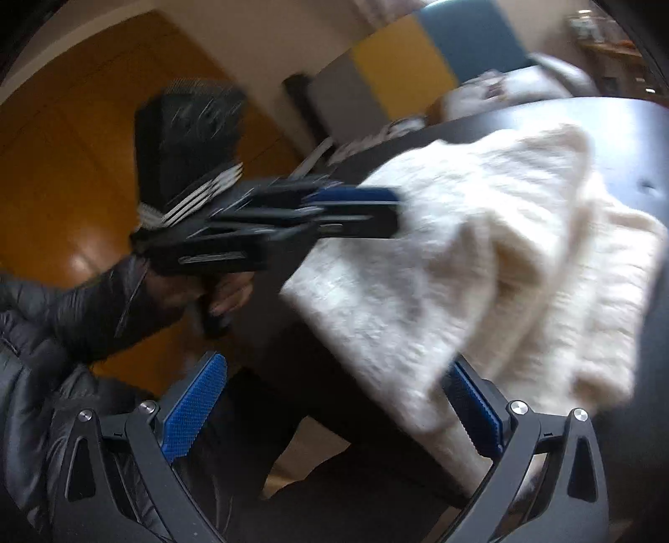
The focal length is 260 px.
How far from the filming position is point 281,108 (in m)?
1.49

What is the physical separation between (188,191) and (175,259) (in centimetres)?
3.9

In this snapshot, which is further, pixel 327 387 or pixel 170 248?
pixel 327 387

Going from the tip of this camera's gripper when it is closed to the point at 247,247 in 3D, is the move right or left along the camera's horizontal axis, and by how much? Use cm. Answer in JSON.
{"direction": "left", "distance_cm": 3.5}

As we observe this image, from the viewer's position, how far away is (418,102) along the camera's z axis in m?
0.91

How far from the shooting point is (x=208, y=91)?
0.313 feet

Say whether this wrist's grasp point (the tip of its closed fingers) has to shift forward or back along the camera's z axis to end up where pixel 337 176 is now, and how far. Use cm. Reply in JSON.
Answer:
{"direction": "forward", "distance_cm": 49.7}

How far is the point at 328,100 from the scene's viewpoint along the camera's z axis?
114.6cm

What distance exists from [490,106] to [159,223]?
0.96 meters

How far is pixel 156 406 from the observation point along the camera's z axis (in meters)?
0.06

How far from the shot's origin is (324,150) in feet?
4.14

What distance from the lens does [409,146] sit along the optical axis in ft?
1.54

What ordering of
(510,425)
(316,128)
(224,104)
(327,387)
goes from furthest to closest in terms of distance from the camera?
(316,128) > (327,387) > (224,104) > (510,425)

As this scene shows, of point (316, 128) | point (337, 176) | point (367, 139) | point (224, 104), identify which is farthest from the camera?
point (316, 128)

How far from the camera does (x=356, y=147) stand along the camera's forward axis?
1.01 m

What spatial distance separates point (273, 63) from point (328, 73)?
0.49 metres

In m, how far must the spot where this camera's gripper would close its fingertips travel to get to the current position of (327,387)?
0.12

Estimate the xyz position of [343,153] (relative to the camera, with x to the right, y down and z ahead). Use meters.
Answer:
(0.059, -0.578, 1.074)

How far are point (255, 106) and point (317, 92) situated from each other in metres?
0.65

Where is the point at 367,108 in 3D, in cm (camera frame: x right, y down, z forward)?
(18.6, -85.8, 106.7)

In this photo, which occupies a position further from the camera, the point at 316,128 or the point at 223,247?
the point at 316,128

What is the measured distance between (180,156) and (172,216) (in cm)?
3.5

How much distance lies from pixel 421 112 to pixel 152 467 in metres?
1.30

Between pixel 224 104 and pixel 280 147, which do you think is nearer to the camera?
pixel 224 104

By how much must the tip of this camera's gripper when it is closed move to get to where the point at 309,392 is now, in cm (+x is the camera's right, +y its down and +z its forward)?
(-2.2, 7.4, 10.8)

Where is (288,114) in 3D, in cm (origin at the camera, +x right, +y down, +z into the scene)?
(-29.0, -116.6, 151.3)

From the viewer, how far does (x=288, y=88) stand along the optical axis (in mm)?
1252
